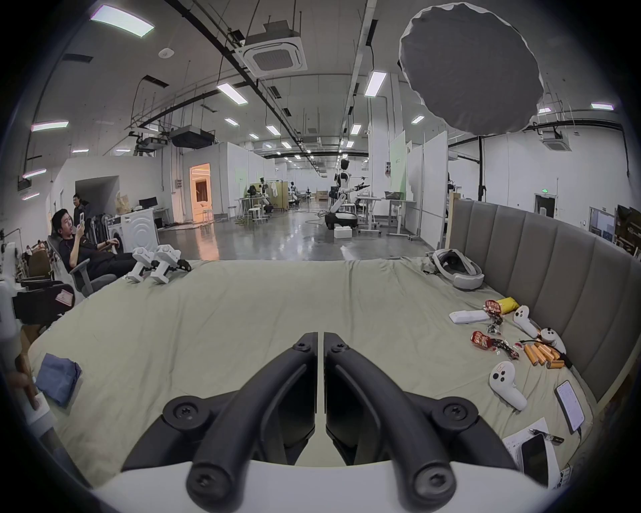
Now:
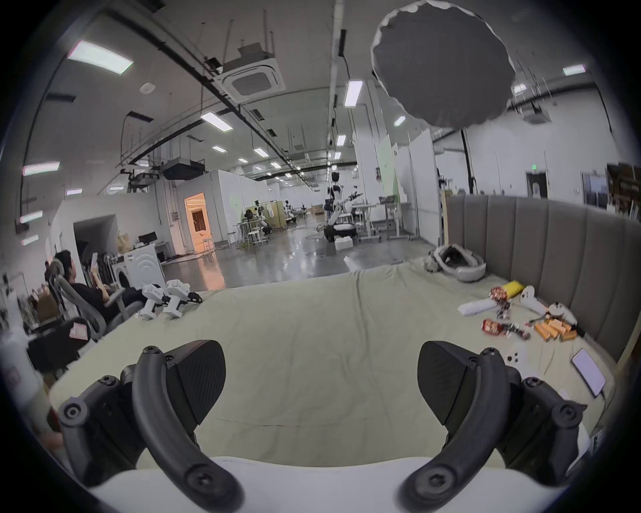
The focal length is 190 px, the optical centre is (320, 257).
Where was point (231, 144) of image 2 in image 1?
[244, 118]
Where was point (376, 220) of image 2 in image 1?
[378, 214]
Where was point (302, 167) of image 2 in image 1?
[312, 150]
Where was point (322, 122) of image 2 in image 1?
[339, 109]
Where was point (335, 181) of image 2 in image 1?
[343, 169]
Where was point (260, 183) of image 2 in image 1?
[268, 161]
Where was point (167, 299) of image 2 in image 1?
[156, 263]
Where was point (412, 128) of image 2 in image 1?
[429, 129]
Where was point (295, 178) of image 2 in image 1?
[304, 161]
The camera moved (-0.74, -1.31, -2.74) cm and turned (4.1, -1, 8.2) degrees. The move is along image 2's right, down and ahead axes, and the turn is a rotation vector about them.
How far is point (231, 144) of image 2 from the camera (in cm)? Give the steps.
Match in image 1: (244, 118)
Lens distortion: too large to triangulate
Estimated depth ≈ 603.5 cm
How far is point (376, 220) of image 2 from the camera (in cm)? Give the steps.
Match in image 1: (378, 214)
Lens distortion: small
Without the rotation = (378, 214) rotated by (-4.1, 1, -8.2) degrees = (375, 220)
Disparity in x = 375 - 376 = -1 px, too small to triangulate
Estimated depth ≈ 519.3 cm
